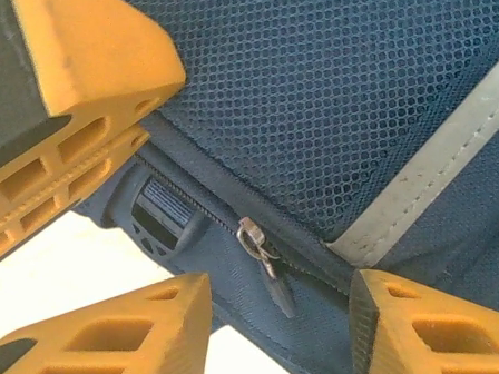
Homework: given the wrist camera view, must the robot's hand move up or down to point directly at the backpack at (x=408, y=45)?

up

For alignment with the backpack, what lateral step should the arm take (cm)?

right by 2.6 centimeters

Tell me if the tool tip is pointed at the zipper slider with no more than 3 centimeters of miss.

yes

